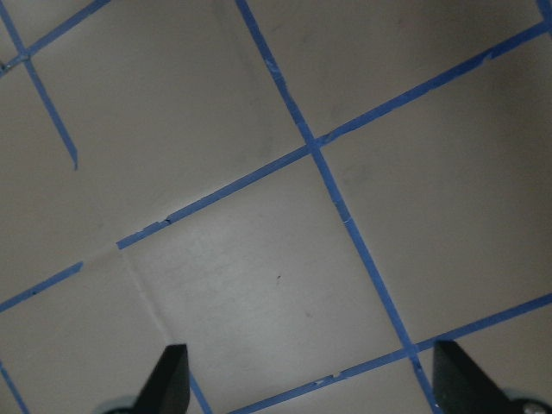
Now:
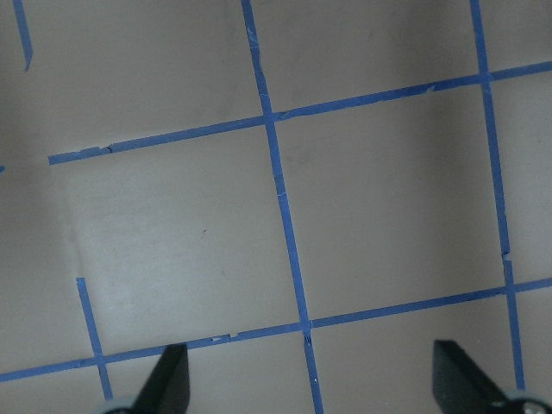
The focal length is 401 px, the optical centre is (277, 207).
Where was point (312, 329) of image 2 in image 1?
[419, 353]
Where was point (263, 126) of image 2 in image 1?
[309, 155]
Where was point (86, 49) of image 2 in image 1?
[120, 132]
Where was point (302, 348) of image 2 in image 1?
[414, 376]
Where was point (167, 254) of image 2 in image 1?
[249, 308]
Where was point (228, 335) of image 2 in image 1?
[331, 376]
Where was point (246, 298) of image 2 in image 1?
[340, 336]
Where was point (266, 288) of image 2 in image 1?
[358, 321]
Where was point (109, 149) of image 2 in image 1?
[168, 221]
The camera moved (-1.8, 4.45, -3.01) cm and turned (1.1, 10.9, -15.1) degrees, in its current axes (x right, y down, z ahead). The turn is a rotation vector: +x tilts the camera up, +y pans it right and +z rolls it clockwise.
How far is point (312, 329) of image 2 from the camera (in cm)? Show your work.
Same point in image 1: (419, 353)
Lens distortion: small
Without the rotation = (419, 353) rotated by (-1.1, -10.9, 15.1) degrees = (297, 377)
Shift in y = 377 − 329 = 48 px
Pixels from centre = 377 − 207 = 170 px
Depth = (focal length × move down − pixels from centre × move ahead) ÷ shift = (401 × 4.45 − 170 × (-3.01)) ÷ 48 = (1784.45 − (-511.7)) ÷ 48 = 2296.15 ÷ 48 = 47.8 cm
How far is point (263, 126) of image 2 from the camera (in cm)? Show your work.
Same point in image 1: (309, 155)
Lens distortion: small
Without the rotation = (309, 155) rotated by (-1.1, -10.9, 15.1) degrees = (245, 163)
Shift in y = 163 − 126 = 37 px
Pixels from centre = 163 − 207 = -44 px
Depth = (focal length × move down − pixels from centre × move ahead) ÷ shift = (401 × 4.45 − (-44) × (-3.01)) ÷ 37 = (1784.45 − 132.44) ÷ 37 = 1652.01 ÷ 37 = 44.6 cm
